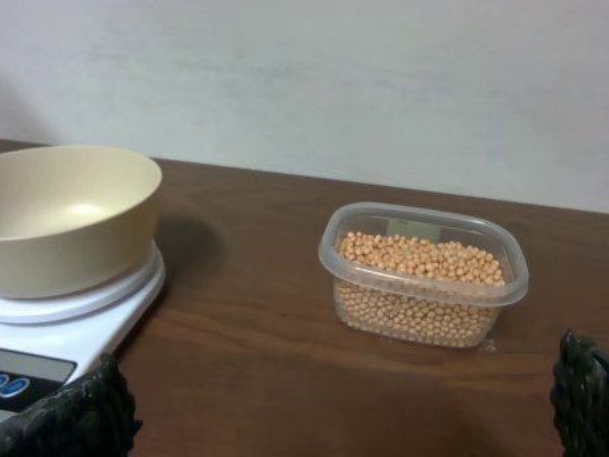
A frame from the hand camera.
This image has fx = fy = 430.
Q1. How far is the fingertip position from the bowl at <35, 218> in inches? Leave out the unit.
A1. 15.3

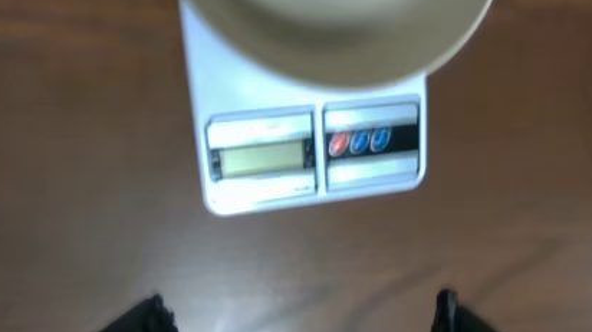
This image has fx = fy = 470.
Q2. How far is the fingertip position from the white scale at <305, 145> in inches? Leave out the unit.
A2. 8.3

